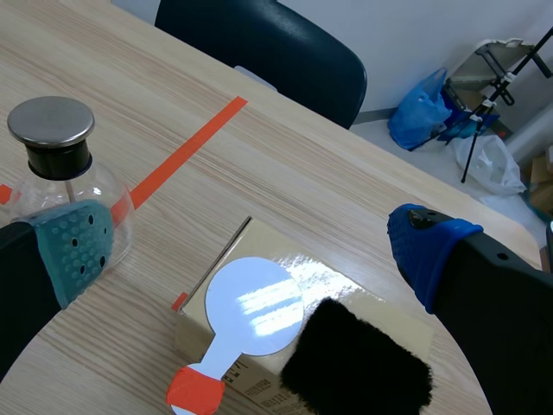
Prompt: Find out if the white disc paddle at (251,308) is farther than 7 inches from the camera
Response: Yes

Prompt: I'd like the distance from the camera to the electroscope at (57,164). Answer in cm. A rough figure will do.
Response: 23 centimeters

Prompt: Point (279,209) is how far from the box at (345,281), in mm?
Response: 183 millimeters

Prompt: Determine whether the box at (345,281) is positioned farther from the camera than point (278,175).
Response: No

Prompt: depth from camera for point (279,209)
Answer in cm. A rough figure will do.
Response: 44 centimeters

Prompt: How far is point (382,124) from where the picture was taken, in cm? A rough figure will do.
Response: 191 centimeters

